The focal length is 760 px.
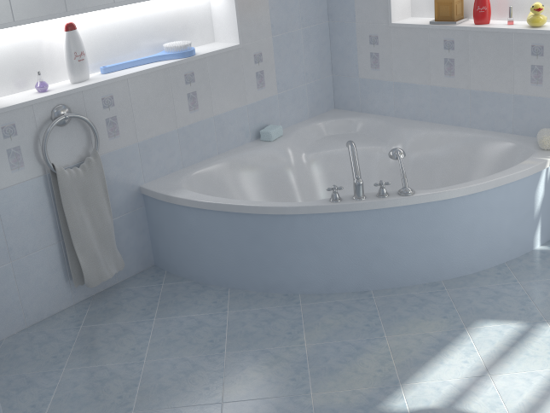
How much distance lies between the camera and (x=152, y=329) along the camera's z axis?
337cm

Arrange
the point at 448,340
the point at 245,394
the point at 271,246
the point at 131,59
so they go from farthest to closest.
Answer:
1. the point at 131,59
2. the point at 271,246
3. the point at 448,340
4. the point at 245,394

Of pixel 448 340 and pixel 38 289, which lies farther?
pixel 38 289

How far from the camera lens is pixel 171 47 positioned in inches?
151

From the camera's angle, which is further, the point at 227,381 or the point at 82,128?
the point at 82,128

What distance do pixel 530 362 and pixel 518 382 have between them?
0.14m

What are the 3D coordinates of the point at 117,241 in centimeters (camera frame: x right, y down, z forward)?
(-78, 17, 377)

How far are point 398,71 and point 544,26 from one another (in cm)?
89

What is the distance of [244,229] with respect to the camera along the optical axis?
3.49 m

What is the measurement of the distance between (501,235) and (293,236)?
3.27ft

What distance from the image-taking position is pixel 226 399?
285cm

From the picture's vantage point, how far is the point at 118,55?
3781 millimetres

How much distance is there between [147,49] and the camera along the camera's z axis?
3897 millimetres

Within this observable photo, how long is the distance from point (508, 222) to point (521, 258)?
215mm

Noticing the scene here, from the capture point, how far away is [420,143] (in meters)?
4.19

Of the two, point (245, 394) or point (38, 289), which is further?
point (38, 289)

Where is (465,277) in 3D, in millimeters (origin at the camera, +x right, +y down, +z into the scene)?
(887, 332, 3523)

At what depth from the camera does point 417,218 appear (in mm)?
3383

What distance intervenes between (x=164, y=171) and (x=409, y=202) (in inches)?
51.2

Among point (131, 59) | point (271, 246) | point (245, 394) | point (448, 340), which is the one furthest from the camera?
point (131, 59)

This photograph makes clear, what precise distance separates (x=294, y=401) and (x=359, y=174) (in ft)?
3.52

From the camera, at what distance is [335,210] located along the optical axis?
3343 millimetres

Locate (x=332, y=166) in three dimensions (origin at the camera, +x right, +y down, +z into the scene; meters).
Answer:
(0.33, -0.23, 4.31)
